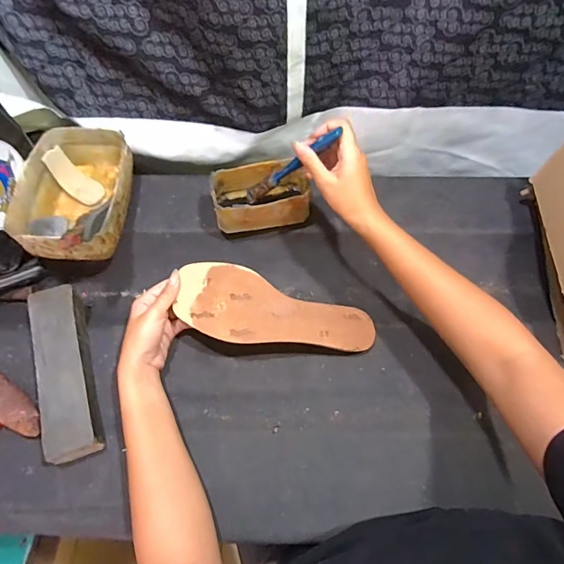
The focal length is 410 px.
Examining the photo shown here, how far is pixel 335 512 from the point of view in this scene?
1.358 ft

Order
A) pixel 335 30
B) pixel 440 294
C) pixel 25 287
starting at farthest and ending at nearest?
pixel 335 30 → pixel 25 287 → pixel 440 294

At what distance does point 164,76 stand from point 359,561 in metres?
0.680

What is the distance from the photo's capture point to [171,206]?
584mm

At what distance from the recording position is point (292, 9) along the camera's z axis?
554mm

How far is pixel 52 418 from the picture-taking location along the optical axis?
428 mm

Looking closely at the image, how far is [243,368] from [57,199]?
0.362 meters

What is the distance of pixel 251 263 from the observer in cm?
57.0

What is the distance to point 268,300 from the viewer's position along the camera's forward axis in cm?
46.6

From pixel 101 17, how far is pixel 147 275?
0.377m

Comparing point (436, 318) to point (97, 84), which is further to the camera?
point (97, 84)

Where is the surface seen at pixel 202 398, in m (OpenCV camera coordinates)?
(-0.092, 0.135, 0.475)

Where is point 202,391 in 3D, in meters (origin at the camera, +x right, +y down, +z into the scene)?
(-0.093, 0.128, 0.478)

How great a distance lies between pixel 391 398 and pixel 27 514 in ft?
1.302

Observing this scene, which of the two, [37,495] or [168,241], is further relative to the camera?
[168,241]

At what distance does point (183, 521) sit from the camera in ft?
1.205

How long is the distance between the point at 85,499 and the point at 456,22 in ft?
2.573

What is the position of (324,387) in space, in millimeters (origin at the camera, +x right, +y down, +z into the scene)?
(49, 122, 476)

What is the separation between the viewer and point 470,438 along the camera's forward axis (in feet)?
1.480

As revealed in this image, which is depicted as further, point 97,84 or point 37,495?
point 97,84

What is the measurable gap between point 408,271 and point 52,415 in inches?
15.72

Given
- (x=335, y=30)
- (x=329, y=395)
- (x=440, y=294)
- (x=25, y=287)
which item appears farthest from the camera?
(x=335, y=30)

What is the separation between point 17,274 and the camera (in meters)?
0.533
